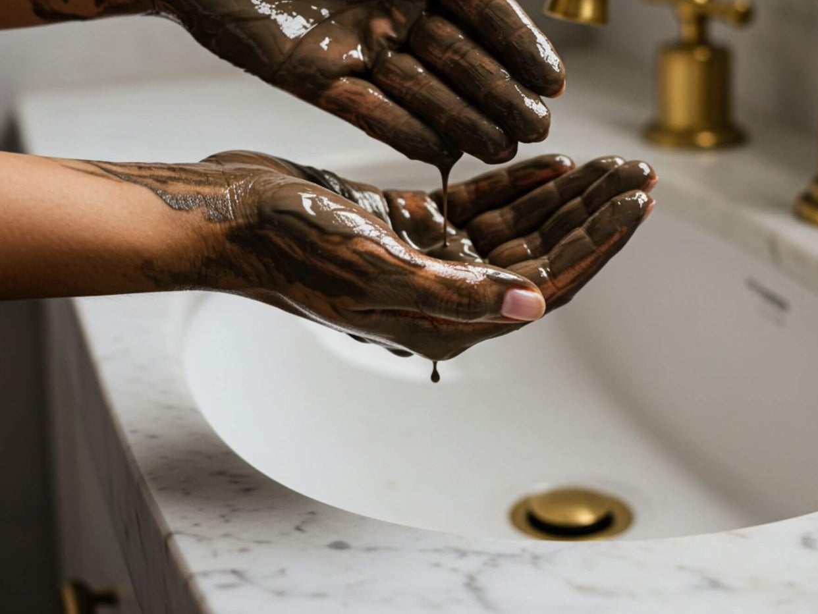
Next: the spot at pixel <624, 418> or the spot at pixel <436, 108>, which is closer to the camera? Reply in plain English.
The spot at pixel <436, 108> is in front.
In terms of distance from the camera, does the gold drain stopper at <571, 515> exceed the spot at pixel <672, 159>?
no
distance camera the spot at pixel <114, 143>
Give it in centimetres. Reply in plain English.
The depth is 119.6cm.
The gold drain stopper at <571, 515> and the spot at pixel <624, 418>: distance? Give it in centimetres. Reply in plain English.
Best guess: 11.1cm.
